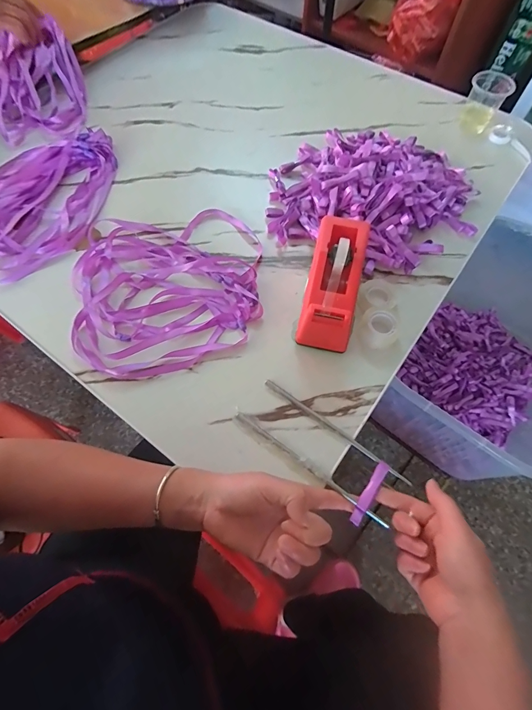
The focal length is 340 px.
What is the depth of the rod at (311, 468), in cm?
34.9
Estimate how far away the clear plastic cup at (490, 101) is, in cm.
56.5
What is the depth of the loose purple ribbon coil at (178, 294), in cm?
43.8
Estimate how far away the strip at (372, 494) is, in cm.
33.7
